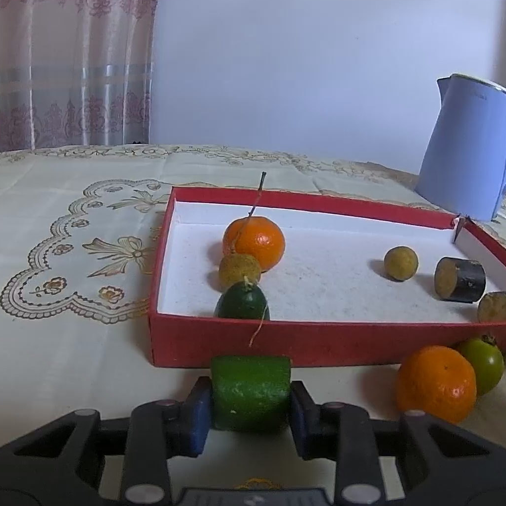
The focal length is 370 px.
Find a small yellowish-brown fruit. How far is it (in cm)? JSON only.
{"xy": [235, 268], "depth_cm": 22.6}
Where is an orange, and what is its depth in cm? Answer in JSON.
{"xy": [436, 381], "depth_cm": 15.0}
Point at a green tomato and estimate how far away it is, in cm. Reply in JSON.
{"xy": [480, 350], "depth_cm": 17.2}
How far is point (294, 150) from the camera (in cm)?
114.4
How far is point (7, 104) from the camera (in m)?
0.688
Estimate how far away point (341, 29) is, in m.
0.882
